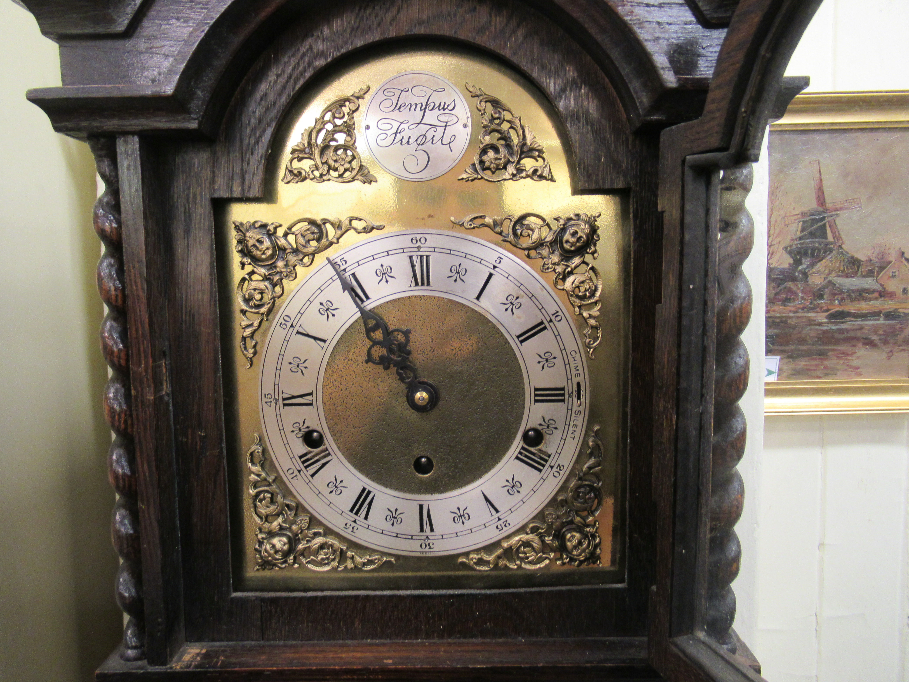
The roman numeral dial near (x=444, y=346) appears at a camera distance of 46.7 cm.
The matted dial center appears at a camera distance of 46.9 cm.
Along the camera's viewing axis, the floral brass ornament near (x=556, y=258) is 46.6 cm out.
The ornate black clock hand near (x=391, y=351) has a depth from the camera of 46.2 cm.
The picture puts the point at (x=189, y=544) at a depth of 46.9 cm.
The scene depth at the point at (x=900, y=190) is 62.7 cm.
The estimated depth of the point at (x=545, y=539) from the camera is 47.4 cm.
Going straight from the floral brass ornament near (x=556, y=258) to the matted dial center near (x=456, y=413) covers 11.5 cm.
